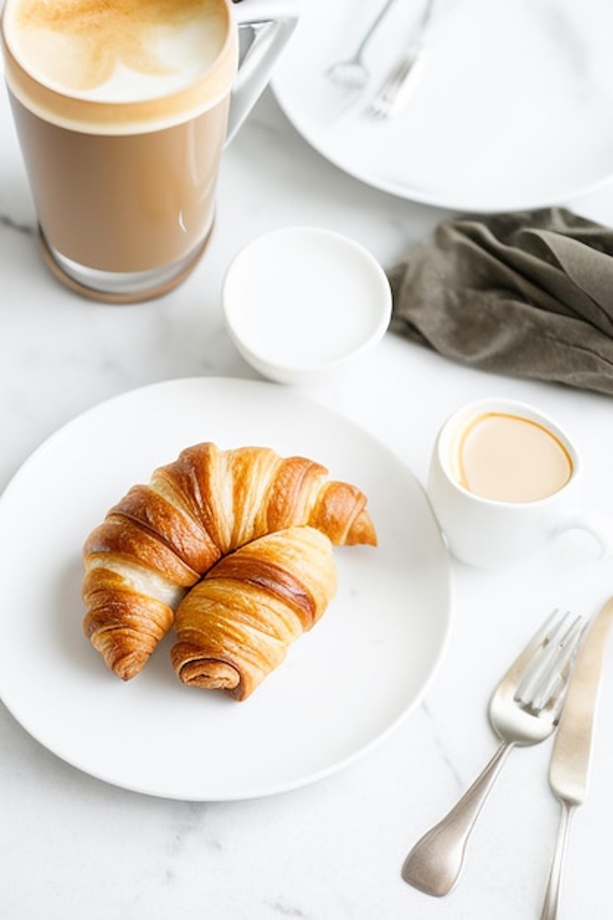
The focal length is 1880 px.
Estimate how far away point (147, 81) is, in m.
0.917
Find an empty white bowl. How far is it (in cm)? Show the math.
Position in the image: (305, 303)
Edges: (225, 313), (390, 293)
Apparent size = sqrt((390 - 225)**2 + (313 - 293)**2) = 166 px
Real size ~ 8.9 cm
Depth = focal length * real size / apparent size = 1880 * 8.9 / 166 = 100.8 cm
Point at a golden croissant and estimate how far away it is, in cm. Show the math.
Position in the image: (200, 537)
Edges: (85, 604), (321, 466)
Apparent size = sqrt((321 - 85)**2 + (604 - 466)**2) = 273 px
Real size ~ 13.0 cm
Depth = focal length * real size / apparent size = 1880 * 13.0 / 273 = 89.5 cm
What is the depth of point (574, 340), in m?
1.013
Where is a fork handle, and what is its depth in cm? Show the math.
Position in the image: (452, 835)
Edges: (419, 889), (509, 741)
Apparent size = sqrt((509 - 419)**2 + (889 - 741)**2) = 173 px
Real size ~ 8.0 cm
Depth = focal length * real size / apparent size = 1880 * 8.0 / 173 = 86.9 cm
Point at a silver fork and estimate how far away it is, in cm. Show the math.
Position in the image: (512, 726)
Edges: (421, 888), (574, 617)
Apparent size = sqrt((574 - 421)**2 + (888 - 617)**2) = 311 px
Real size ~ 14.9 cm
Depth = focal length * real size / apparent size = 1880 * 14.9 / 311 = 90.1 cm
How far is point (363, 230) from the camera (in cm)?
107.8
